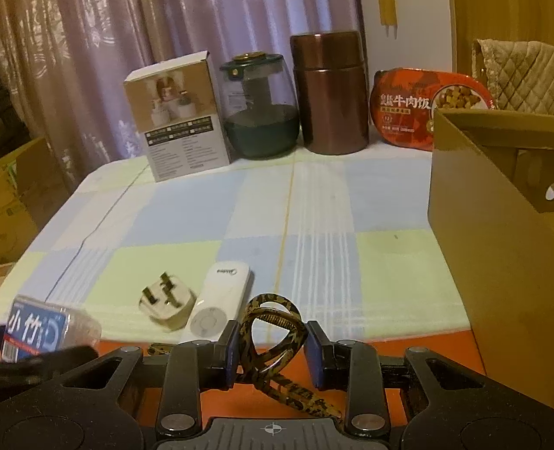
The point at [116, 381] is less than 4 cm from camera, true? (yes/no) no
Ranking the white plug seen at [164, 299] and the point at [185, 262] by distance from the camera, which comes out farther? the point at [185, 262]
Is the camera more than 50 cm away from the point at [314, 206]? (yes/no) no
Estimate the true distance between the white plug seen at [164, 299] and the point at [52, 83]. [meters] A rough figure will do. approximately 1.64 m
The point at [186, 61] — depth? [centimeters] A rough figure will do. approximately 44 cm
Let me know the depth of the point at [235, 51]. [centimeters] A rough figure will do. approximately 123 cm
